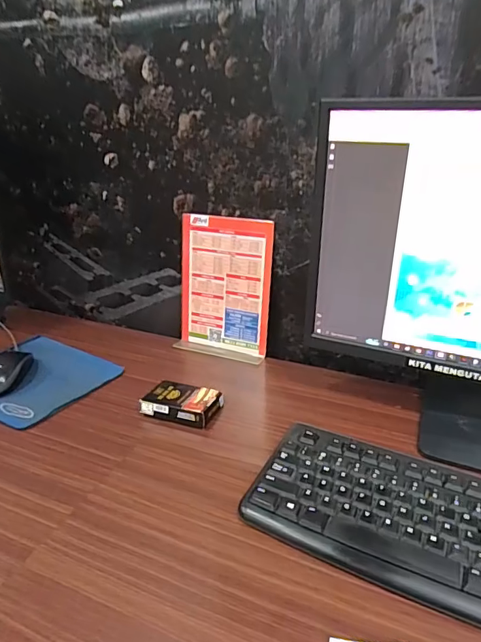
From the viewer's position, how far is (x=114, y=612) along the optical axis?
1.202ft

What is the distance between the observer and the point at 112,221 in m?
0.80

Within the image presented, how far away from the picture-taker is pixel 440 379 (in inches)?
26.01

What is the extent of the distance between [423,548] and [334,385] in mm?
290

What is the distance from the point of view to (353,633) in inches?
13.78

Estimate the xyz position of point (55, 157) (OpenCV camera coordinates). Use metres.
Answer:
(-0.317, -0.279, 0.799)

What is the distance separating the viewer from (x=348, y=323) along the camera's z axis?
1.886ft

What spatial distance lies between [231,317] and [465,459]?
15.10 inches

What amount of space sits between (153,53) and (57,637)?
0.69 m

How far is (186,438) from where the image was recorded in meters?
0.56

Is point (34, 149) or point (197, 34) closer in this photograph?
point (197, 34)

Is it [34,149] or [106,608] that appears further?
[34,149]

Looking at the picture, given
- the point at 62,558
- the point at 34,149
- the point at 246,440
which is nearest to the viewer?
the point at 62,558

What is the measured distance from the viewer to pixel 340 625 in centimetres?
35.5

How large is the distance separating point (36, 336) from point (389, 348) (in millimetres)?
567

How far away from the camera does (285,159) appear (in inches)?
25.00

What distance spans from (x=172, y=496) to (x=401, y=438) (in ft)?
0.91

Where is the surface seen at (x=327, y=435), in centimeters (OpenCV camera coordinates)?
(9.9, 13.1, 53.1)

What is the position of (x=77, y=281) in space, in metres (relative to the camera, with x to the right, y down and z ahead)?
(-0.311, -0.075, 0.889)

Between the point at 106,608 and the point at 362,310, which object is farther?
the point at 362,310

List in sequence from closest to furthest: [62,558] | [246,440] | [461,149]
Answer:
[62,558]
[461,149]
[246,440]

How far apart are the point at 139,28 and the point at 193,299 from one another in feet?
1.30

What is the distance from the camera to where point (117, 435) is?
22.33 inches
